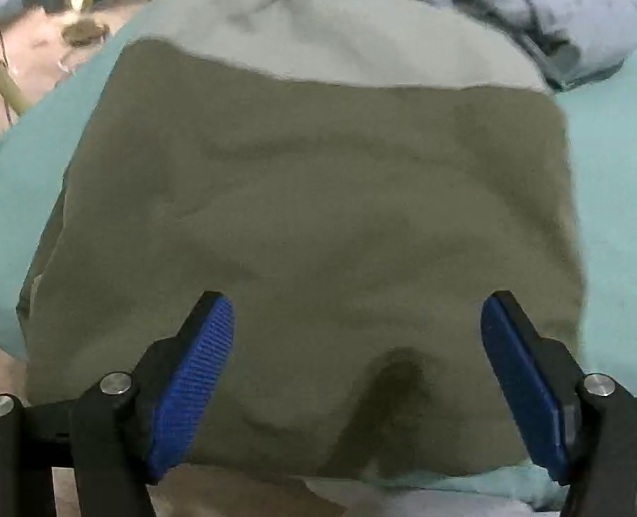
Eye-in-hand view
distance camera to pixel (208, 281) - 0.168 m.
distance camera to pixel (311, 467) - 0.154 m.
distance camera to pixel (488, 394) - 0.150 m.
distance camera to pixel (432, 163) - 0.212 m.
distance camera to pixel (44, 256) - 0.180 m.
